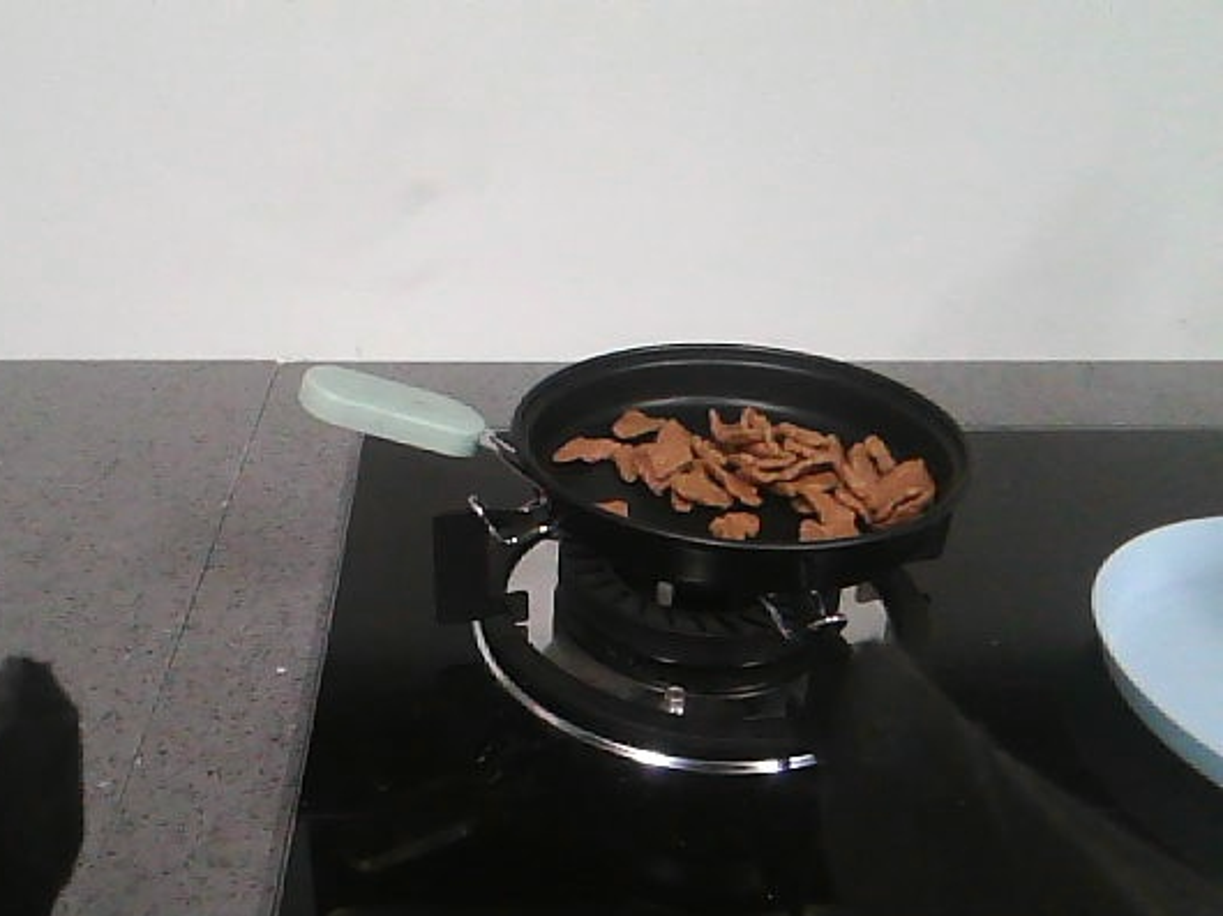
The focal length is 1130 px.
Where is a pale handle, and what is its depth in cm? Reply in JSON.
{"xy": [358, 402], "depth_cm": 37.8}
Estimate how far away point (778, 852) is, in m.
0.357
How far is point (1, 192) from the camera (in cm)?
64.0
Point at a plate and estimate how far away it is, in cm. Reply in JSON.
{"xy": [1159, 589], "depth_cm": 45.1}
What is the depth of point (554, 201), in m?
0.648
